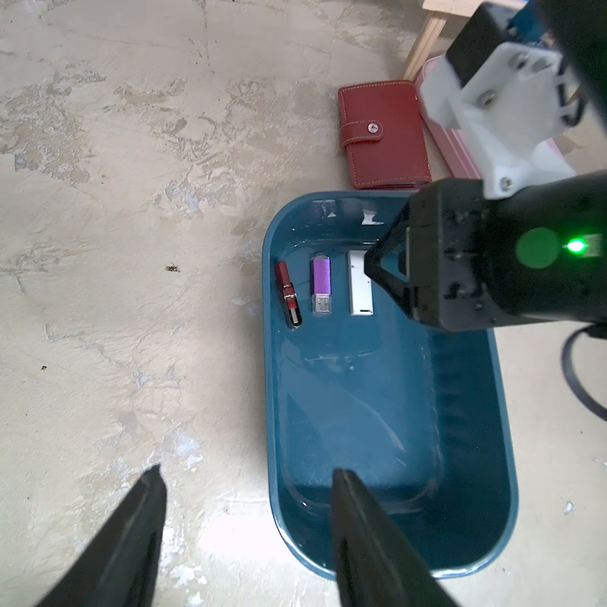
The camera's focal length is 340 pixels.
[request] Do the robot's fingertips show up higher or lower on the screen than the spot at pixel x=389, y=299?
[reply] The robot's fingertips are lower in the camera image.
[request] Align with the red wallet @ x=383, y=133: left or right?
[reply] Right, I think.
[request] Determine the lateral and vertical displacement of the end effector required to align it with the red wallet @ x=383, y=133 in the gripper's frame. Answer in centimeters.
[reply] Move the gripper 12.4 cm right and 7.1 cm up.
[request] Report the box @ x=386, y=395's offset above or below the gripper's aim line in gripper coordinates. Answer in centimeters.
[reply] The TCP, moving up or down in the gripper's frame to center on the box @ x=386, y=395, needs to go 11.5 cm down.
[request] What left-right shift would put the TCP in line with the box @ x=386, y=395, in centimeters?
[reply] Estimate: 11.2 cm right.
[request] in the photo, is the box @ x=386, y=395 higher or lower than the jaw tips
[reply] In the photo, the box @ x=386, y=395 appears higher than the jaw tips.
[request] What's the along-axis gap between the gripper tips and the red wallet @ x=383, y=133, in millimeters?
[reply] Estimated 296 mm.
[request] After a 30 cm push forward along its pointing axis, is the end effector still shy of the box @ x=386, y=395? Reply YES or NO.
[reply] NO
